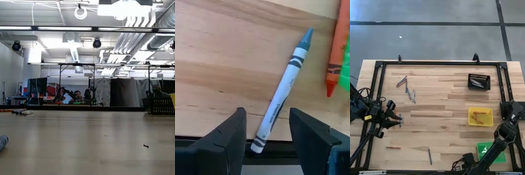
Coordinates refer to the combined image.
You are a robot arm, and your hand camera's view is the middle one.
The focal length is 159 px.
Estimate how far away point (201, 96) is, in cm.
10.1
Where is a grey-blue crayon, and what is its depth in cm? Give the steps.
Position in the image: (284, 95)
Edges: (254, 152), (311, 28)
Apparent span = √((311 - 254)² + (152 - 28)²) = 136 px
Physical span ≈ 9.5 cm
Distance = focal length × physical span / apparent span = 159 × 9.5 / 136 = 11.1 cm
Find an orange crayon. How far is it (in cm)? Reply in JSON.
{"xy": [338, 44], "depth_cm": 10.6}
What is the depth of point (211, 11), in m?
0.091
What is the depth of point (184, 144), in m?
0.104
